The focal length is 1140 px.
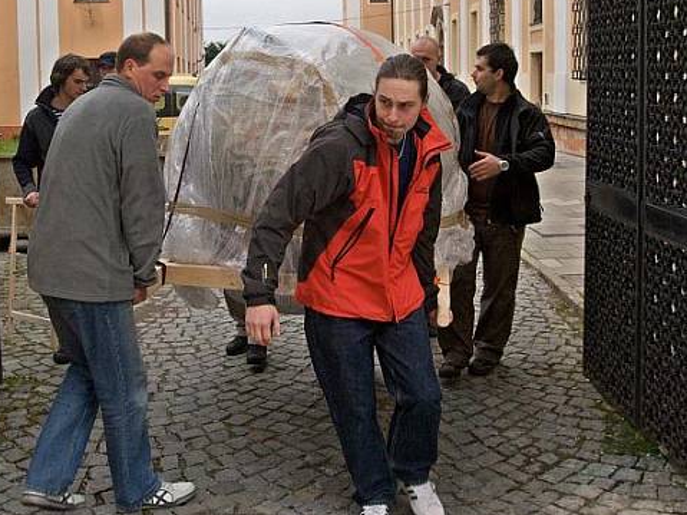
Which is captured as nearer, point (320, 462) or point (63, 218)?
point (63, 218)

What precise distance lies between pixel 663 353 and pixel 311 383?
7.36 feet

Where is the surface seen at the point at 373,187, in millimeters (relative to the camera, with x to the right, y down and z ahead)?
(112, -263, 4269)

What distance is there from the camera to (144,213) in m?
4.36

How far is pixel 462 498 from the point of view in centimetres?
496

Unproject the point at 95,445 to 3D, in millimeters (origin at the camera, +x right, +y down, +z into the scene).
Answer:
(-1228, 931, 5610)

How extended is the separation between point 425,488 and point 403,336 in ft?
2.18

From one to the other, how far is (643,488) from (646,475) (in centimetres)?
15

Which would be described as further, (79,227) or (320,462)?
(320,462)

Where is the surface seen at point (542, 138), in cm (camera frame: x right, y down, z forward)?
(112, -67, 646)

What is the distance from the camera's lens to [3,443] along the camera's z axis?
5.60 m

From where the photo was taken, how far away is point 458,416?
6106 mm

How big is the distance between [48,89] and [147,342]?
1.91m

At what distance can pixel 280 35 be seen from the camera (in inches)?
221

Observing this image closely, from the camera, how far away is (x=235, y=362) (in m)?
7.32

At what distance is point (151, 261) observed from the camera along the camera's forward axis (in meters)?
4.46

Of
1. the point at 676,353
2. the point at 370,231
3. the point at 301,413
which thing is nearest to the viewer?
the point at 370,231

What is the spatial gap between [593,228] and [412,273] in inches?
91.3

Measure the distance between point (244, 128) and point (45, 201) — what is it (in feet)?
4.14

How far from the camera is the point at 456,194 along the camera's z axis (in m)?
5.73

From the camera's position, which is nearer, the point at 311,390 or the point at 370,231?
the point at 370,231

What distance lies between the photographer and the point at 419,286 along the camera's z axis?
14.9 ft

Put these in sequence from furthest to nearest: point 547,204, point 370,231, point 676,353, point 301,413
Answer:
1. point 547,204
2. point 301,413
3. point 676,353
4. point 370,231
